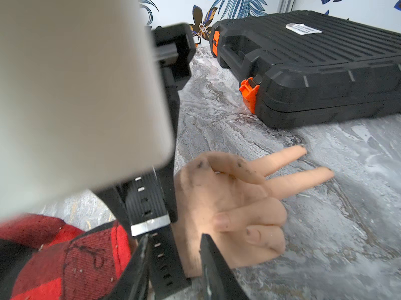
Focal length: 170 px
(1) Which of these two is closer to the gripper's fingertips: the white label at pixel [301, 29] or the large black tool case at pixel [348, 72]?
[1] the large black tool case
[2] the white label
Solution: 1
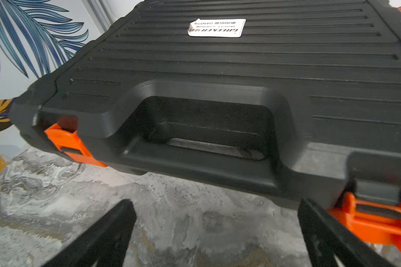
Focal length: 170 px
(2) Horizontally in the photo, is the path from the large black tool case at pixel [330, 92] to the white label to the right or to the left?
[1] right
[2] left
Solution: 2
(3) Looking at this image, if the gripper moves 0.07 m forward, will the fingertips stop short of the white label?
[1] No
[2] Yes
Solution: 2
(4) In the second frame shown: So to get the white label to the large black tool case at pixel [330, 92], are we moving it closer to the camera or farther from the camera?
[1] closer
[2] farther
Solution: 1
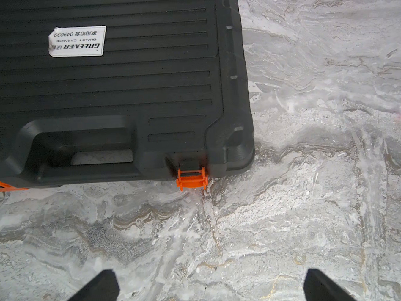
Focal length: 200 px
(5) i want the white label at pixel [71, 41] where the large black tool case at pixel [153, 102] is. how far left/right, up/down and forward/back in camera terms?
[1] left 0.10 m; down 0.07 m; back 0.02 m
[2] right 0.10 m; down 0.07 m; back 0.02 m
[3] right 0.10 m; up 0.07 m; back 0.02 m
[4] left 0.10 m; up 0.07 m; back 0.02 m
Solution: 2
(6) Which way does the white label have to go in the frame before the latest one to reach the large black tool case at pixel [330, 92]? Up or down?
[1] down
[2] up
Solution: 1
